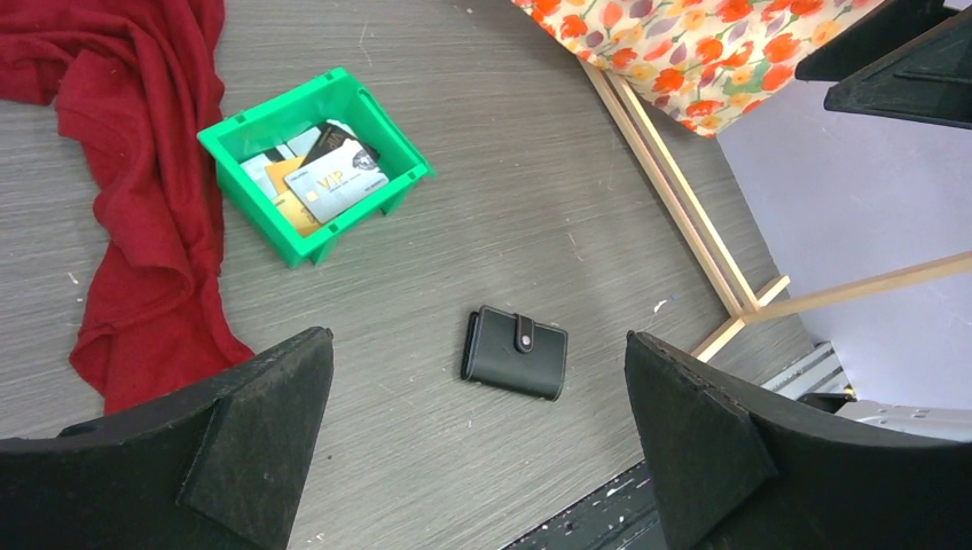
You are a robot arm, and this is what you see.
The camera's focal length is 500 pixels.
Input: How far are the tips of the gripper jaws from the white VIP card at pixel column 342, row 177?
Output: About 36.2 centimeters.
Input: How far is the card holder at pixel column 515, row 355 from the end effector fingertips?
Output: It measures 35.1 centimeters.
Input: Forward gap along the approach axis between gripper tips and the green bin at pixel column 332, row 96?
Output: 33.8 centimeters or so.
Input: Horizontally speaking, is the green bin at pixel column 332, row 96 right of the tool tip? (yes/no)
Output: No.
